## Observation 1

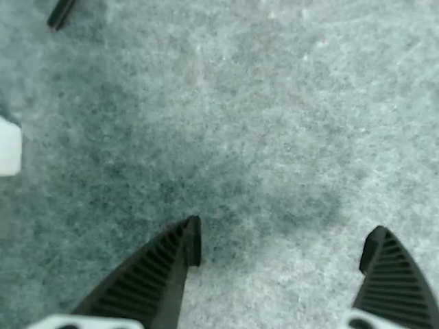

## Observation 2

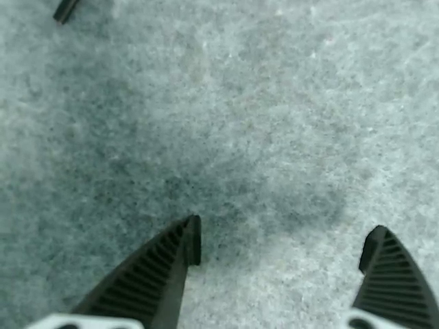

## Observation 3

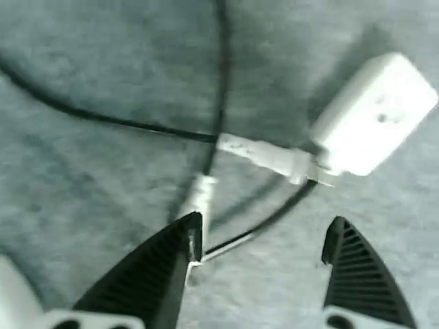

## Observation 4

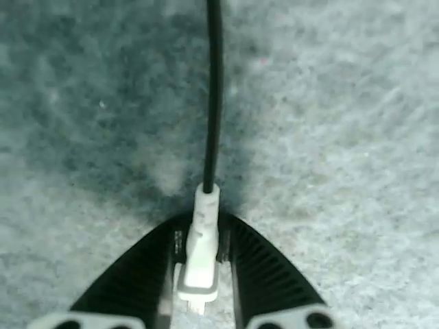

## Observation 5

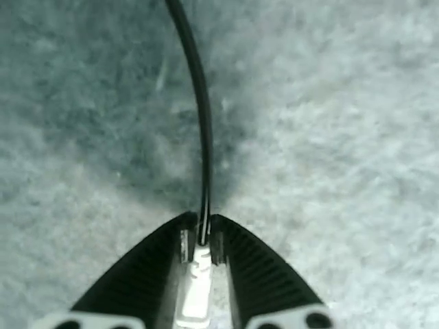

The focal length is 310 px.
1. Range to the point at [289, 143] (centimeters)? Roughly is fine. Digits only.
10
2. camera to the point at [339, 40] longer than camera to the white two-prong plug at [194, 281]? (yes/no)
no
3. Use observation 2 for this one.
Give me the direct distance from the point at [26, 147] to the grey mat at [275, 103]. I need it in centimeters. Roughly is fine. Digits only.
10
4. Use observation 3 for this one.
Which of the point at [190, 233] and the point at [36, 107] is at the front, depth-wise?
point at [190, 233]
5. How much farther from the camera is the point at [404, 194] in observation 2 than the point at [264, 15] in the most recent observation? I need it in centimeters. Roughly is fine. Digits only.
5
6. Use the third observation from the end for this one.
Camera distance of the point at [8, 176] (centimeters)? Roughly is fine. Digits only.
14
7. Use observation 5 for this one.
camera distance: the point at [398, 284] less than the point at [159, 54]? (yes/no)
no
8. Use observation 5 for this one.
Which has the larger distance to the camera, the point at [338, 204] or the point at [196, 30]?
point at [338, 204]
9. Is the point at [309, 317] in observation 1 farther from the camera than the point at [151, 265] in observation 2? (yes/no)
yes
